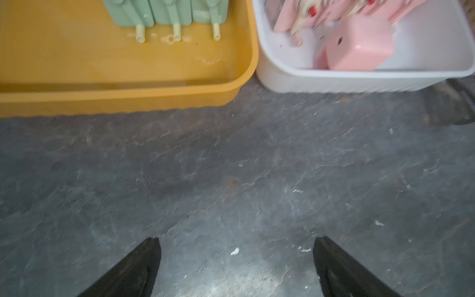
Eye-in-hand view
Is the mint green sharpener seen at [210, 10] to the gripper's left or to its right?
left
What's the forward offset of the mint green sharpener seen at [210, 10] from the fingertips along the tool axis? (Unit: mm)
approximately 231mm
